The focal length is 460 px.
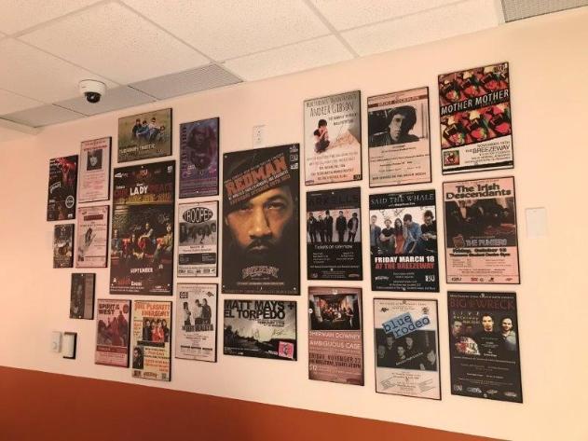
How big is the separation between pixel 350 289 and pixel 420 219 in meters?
0.51

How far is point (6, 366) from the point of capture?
141 inches

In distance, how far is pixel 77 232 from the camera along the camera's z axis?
335cm

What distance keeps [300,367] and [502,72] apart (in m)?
1.80

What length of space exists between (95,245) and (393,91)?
2281mm

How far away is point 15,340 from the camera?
356 centimetres

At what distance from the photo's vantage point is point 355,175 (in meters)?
2.44

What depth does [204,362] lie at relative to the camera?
109 inches

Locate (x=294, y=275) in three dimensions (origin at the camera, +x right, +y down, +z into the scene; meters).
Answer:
(0.00, 0.31, 2.54)

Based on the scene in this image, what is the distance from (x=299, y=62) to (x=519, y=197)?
1328 mm

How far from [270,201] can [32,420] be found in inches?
98.4

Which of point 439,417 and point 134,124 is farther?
point 134,124

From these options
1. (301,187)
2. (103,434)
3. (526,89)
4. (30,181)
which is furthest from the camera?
(30,181)

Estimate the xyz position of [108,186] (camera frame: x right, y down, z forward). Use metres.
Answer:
(-1.32, -0.24, 3.26)

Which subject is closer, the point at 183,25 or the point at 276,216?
the point at 183,25

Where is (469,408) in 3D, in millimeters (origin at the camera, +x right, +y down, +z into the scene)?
(793, 852, 2068)

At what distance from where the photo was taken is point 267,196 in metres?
2.66

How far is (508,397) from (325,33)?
6.10 feet

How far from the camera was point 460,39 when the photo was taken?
2.24 m

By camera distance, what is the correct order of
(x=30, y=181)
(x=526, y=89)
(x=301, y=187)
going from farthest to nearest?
(x=30, y=181)
(x=301, y=187)
(x=526, y=89)

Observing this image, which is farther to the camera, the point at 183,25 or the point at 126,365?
the point at 126,365

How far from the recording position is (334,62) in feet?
8.32

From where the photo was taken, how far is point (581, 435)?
1.86 m
